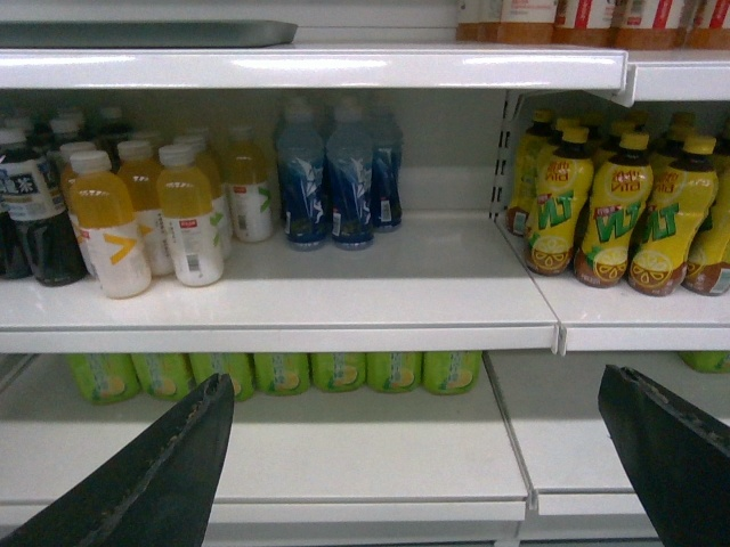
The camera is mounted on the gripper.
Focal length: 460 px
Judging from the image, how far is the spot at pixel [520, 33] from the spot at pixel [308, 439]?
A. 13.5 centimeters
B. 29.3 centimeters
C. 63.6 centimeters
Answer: C
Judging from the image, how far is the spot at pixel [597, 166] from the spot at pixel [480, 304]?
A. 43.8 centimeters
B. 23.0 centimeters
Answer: B
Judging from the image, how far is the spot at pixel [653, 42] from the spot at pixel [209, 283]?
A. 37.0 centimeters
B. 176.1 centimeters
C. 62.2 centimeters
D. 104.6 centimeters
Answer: C
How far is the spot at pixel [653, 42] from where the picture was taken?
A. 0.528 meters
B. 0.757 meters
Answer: A
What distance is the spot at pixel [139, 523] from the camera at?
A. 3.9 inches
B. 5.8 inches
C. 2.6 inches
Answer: C
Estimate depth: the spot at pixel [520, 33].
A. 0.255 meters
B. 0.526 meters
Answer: B
